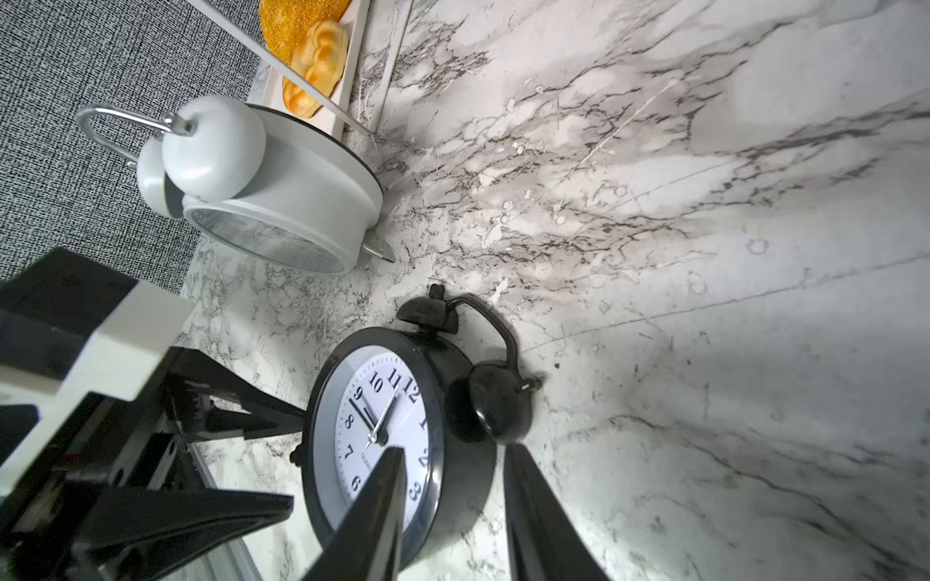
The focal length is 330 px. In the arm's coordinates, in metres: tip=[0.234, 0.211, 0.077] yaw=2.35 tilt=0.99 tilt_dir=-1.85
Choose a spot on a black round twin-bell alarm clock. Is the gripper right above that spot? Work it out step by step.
Black round twin-bell alarm clock: pixel (402, 392)
Spot straight below the gripper: (547, 447)
Gap right in the picture ≈ -0.062 m
Gap up in the picture ≈ 0.023 m
Picture right, in the arm's axes = (cos(yaw), sin(yaw)) = (cos(2.35), sin(2.35)) = (-0.703, 0.711)
Picture up, in the arm's axes = (-sin(yaw), cos(yaw)) = (-0.711, -0.703)
Move = gap right · picture right + gap up · picture up = -0.062 · (-0.703, 0.711) + 0.023 · (-0.711, -0.703) = (0.027, -0.060) m
Target = tip + move = (0.234, 0.211) + (0.027, -0.060) = (0.261, 0.151) m
Distance to move = √(0.027² + (-0.060)²) = 0.066 m
Lined up (within 0.02 m)? 0.066 ≥ 0.02, so no
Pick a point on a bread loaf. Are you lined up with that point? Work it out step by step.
Bread loaf: pixel (317, 61)
Spot straight below the gripper: (547, 447)
Gap right in the picture ≈ -0.203 m
Gap up in the picture ≈ 0.340 m
Picture right, in the arm's axes = (cos(yaw), sin(yaw)) = (cos(2.35), sin(2.35)) = (-0.703, 0.711)
Picture up, in the arm's axes = (-sin(yaw), cos(yaw)) = (-0.711, -0.703)
Move = gap right · picture right + gap up · picture up = -0.203 · (-0.703, 0.711) + 0.340 · (-0.711, -0.703) = (-0.099, -0.383) m
Target = tip + move = (0.234, 0.211) + (-0.099, -0.383) = (0.135, -0.172) m
Distance to move = √((-0.099)² + (-0.383)²) = 0.396 m
Lined up (within 0.02 m)? 0.396 ≥ 0.02, so no
